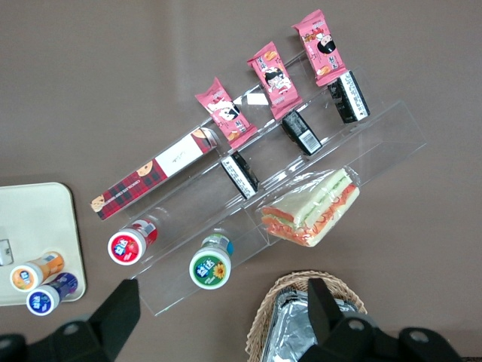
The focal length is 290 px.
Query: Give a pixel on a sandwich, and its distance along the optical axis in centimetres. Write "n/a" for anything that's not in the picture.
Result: <312, 209>, 36.6 cm
